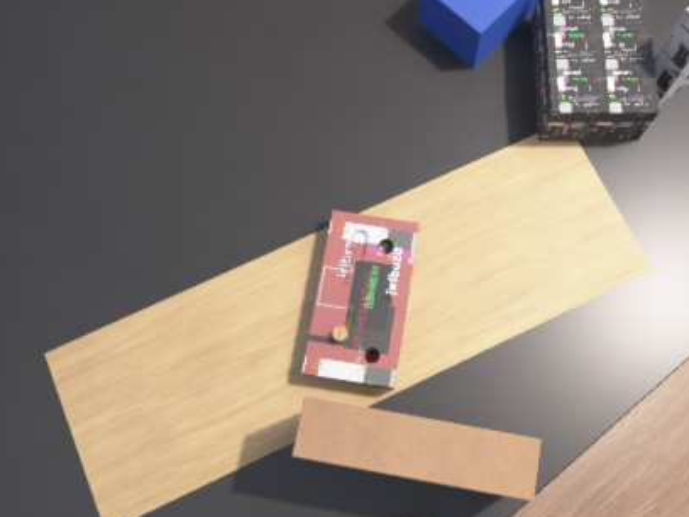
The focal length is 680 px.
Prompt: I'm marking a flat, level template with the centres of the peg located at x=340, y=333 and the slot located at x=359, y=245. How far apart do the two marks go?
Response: about 4.1 in

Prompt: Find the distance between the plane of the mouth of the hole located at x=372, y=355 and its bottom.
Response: about 1.1 in

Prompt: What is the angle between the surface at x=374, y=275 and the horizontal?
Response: about 0 deg

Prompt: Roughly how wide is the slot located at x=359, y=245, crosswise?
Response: about 0.7 in

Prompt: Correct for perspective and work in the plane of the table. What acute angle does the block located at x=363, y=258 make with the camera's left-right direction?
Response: about 80 deg

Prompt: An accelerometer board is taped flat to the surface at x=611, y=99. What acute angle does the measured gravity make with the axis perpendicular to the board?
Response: about 0 deg

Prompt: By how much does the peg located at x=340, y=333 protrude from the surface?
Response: about 0.5 in

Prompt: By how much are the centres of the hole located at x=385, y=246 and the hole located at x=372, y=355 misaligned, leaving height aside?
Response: about 4.9 in

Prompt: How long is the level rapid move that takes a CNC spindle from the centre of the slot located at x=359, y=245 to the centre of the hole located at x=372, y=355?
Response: about 5.0 in

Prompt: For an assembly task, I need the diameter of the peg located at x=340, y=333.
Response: about 0.6 in

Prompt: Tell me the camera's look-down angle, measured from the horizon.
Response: about 74 deg

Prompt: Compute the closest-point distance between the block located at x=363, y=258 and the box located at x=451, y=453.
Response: about 1.1 in

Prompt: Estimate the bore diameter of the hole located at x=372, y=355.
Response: about 0.7 in

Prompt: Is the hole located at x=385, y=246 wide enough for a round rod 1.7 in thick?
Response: no

